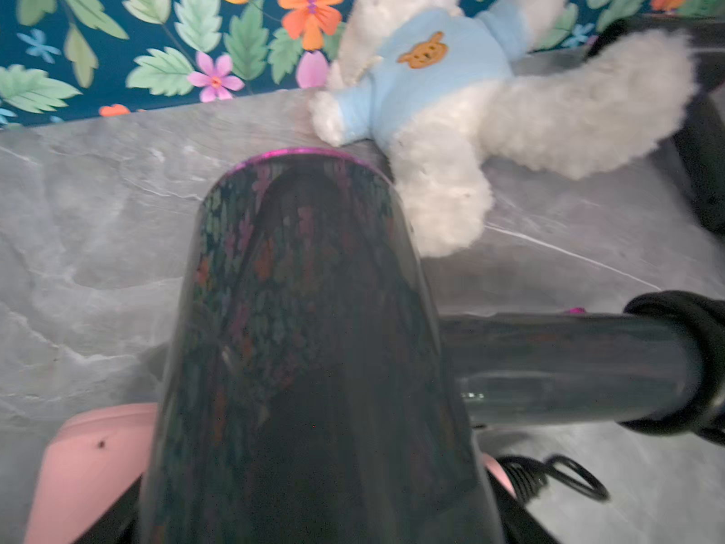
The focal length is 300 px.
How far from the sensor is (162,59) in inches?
12.75

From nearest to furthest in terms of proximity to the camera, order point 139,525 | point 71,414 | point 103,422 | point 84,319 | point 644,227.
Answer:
point 139,525 < point 103,422 < point 71,414 < point 84,319 < point 644,227

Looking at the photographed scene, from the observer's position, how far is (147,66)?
0.322 meters

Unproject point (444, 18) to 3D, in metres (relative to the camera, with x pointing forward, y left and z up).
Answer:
(0.277, -0.069, 0.207)

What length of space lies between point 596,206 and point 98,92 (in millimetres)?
555

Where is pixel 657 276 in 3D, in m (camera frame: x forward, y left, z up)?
(0.294, -0.247, -0.004)

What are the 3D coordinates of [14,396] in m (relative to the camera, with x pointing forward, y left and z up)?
(0.182, 0.244, -0.082)

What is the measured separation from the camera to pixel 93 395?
19.0cm

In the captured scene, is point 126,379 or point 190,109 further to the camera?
point 190,109

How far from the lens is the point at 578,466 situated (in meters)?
0.212

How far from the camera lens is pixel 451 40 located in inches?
10.51

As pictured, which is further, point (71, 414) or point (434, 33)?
point (434, 33)

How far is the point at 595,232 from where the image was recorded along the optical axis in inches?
12.21

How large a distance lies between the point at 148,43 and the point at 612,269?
508 mm

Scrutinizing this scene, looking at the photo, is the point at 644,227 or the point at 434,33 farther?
the point at 644,227

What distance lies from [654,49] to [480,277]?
0.158m

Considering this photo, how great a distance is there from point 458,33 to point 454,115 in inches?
2.75

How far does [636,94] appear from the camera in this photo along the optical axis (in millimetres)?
198

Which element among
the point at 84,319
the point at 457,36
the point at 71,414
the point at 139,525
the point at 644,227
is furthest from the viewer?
the point at 644,227

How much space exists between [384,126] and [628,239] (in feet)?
0.792

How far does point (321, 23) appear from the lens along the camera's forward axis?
1.141 feet

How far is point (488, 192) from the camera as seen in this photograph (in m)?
0.212

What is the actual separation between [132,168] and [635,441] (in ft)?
1.547
